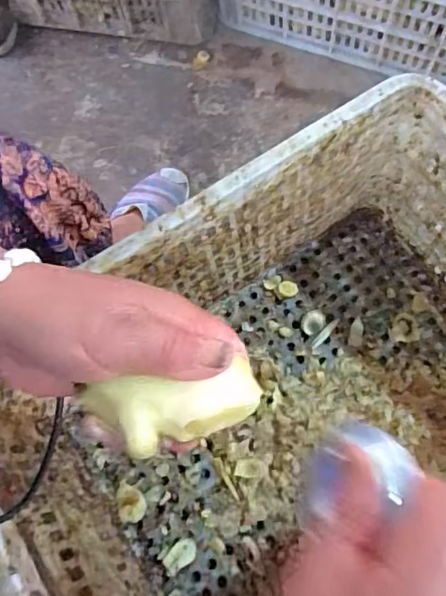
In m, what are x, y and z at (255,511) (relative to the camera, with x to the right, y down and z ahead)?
(0.039, 0.233, 0.639)

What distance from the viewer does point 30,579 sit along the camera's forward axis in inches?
16.32

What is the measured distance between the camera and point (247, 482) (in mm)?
649

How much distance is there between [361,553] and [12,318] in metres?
0.171

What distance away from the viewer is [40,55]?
86.1 centimetres

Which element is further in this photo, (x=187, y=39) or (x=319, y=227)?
(x=187, y=39)

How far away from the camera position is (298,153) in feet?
1.569

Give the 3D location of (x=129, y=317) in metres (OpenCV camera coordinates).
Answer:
(-0.042, 0.007, 0.248)

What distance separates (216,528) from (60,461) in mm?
192

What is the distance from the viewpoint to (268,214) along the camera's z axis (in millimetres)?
555

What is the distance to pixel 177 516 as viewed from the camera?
0.654 meters

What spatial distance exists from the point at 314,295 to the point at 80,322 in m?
0.508

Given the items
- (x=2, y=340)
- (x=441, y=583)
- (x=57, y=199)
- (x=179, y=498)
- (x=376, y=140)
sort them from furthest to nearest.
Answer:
(x=179, y=498) > (x=376, y=140) > (x=57, y=199) > (x=2, y=340) > (x=441, y=583)

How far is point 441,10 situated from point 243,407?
0.674 m

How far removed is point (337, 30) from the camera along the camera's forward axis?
78.1 centimetres

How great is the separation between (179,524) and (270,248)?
0.331m

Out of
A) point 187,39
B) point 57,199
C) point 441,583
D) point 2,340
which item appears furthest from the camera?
point 187,39

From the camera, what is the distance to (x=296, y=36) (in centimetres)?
82.9

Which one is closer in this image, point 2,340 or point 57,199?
point 2,340

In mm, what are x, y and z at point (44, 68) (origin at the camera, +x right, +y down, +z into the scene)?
(-296, -385, 857)

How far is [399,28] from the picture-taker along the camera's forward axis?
0.723m

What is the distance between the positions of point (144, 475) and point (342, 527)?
48.4 cm

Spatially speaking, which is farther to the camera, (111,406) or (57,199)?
(57,199)
